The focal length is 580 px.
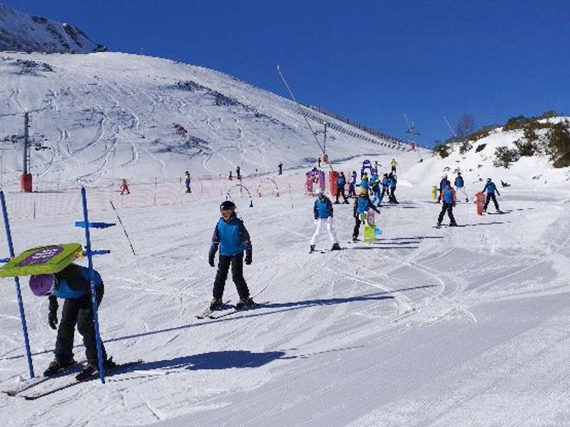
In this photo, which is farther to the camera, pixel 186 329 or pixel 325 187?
pixel 325 187

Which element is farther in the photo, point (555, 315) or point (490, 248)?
point (490, 248)

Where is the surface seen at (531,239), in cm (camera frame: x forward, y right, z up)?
(1396, 606, -65)

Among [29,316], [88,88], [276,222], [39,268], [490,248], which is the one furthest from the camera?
[88,88]

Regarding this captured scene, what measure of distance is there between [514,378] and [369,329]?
2.51 m

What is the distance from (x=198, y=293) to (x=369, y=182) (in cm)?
1567

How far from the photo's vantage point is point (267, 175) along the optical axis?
172ft

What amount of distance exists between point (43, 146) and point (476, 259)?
4831cm

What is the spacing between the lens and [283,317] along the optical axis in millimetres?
8413

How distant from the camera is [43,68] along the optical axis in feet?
240

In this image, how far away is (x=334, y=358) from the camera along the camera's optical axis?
622 centimetres

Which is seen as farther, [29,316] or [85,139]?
[85,139]

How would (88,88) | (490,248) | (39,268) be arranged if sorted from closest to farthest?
(39,268), (490,248), (88,88)

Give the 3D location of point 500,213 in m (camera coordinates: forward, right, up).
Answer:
(20.17, 7.64, 0.00)

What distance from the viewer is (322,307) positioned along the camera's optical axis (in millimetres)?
8766

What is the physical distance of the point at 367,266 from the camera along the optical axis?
1206 centimetres

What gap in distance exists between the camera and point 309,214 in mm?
22191

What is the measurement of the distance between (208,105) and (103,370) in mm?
71350

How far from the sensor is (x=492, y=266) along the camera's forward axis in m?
11.0

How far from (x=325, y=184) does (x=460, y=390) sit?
89.8 feet

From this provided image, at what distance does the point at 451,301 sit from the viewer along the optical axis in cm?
845

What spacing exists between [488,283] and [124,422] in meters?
6.62

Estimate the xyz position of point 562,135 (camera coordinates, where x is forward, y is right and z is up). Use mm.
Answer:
(31793, 15589, 4373)
